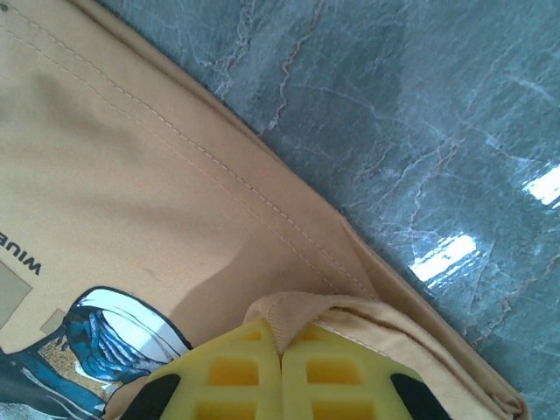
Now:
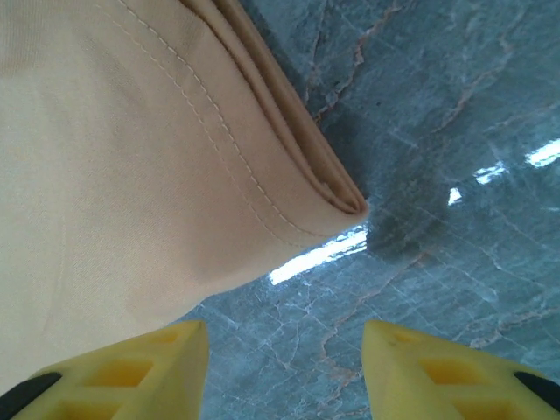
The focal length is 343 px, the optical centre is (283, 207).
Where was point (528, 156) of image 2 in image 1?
out of view
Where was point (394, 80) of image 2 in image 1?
[536, 317]
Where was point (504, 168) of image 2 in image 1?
out of view
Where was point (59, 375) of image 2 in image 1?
on the gripper
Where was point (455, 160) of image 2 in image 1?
out of view
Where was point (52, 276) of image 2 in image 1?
out of view
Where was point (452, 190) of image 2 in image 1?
out of view
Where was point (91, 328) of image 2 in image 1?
out of view
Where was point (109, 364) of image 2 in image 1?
on the gripper
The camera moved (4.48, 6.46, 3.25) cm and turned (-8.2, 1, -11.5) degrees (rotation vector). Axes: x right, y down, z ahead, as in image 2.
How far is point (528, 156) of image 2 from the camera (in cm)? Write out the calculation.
Same point in image 1: out of view, so can't triangulate
Depth by eye ≈ 8.2 cm
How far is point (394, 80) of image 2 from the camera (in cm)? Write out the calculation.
Same point in image 1: (536, 317)
Lens distortion: small
Without the rotation = (536, 317) rotated by (8.2, -1, 11.5) degrees = (496, 309)
Shift in y = 309 − 80 = 229 px
Pixels from centre = 309 − 207 = 102 px
Depth = (focal length × move down − pixels from centre × move ahead) ÷ shift = (343 × 6.46 − 102 × 3.25) ÷ 229 = (2215.78 − 331.5) ÷ 229 = 1884.28 ÷ 229 = 8.2 cm
